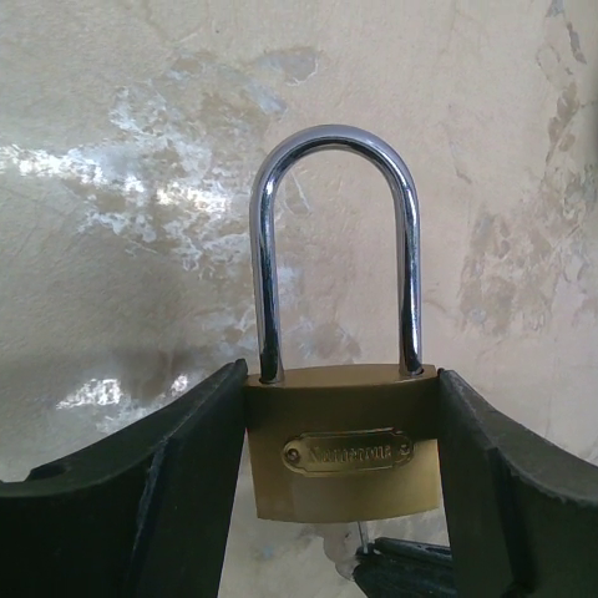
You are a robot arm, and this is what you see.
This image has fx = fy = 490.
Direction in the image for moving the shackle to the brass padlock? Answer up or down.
Down
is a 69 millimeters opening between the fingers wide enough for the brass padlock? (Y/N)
Y
